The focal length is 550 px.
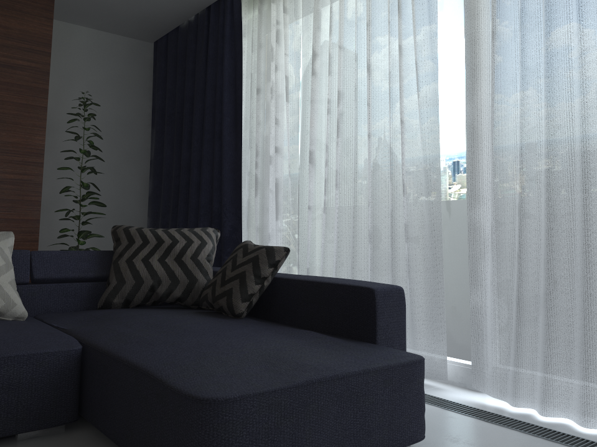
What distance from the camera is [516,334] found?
2247mm

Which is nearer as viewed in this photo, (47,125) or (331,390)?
(331,390)

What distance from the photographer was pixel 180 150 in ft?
15.5

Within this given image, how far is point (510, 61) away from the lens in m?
2.30

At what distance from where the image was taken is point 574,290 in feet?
6.89

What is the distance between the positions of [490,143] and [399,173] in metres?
0.56

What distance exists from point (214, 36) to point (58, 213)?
6.58 feet

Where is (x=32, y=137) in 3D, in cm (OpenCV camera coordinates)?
(-176, -57, 361)

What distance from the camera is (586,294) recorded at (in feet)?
6.65

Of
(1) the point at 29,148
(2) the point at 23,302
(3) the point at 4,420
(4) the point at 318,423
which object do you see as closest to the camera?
(4) the point at 318,423

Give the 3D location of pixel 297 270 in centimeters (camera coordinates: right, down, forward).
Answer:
(-1, 29, 350)

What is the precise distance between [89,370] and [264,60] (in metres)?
2.55

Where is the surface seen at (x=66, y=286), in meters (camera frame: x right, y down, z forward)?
(-1.16, 0.31, 2.79)

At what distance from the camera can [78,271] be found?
286 cm

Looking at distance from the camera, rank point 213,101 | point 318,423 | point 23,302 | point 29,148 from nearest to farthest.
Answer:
point 318,423 < point 23,302 < point 29,148 < point 213,101

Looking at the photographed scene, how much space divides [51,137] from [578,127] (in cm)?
412

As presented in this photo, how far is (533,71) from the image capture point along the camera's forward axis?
7.33ft

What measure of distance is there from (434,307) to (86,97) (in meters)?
3.68

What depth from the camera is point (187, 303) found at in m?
2.86

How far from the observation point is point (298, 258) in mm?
3485

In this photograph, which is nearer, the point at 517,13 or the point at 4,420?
the point at 4,420

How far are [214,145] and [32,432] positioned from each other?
2.65 m
